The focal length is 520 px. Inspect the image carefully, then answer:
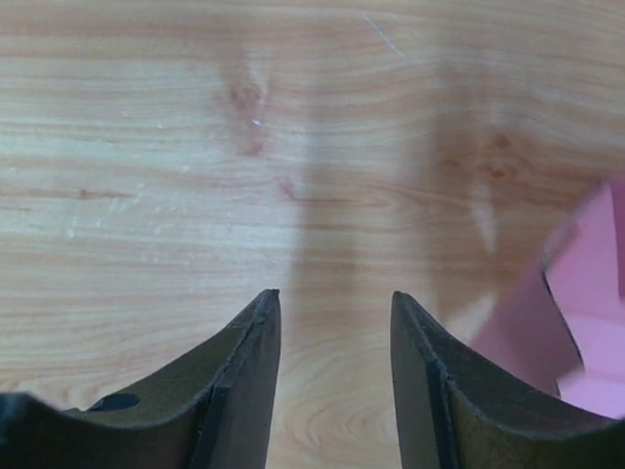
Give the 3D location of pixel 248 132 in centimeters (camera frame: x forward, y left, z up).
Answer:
(18.9, 2.3, 3.7)

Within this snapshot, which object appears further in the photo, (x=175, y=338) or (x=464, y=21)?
(x=175, y=338)

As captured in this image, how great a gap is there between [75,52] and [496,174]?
0.157 meters

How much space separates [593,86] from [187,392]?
0.169m

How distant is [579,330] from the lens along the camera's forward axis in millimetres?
191

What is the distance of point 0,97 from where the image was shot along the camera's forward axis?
19.4 cm

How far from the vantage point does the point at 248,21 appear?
183 millimetres

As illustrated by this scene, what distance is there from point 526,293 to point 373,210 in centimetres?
6.5

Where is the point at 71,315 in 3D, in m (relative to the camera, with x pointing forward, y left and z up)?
(0.206, 0.093, -0.031)

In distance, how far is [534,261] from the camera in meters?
0.187

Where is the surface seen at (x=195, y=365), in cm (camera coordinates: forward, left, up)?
(9.2, 2.0, -2.3)

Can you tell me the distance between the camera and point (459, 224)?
18.8 cm

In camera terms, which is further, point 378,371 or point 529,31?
point 378,371

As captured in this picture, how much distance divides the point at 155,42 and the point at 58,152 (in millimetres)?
54

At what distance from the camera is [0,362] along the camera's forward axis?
0.694 feet

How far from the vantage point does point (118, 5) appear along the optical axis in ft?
0.609

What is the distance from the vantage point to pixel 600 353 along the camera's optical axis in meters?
0.189

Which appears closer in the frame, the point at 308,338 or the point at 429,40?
the point at 429,40

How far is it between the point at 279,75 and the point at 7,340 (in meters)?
0.148

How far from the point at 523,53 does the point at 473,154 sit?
1.50 inches

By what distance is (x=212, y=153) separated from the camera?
19.1 centimetres
